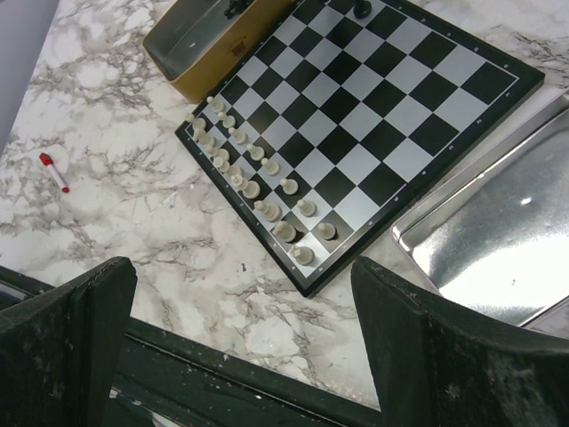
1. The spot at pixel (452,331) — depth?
78 millimetres or so.
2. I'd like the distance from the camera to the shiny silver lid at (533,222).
Its depth is about 324 millimetres.
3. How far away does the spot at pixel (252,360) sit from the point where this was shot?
Depth: 392 millimetres.
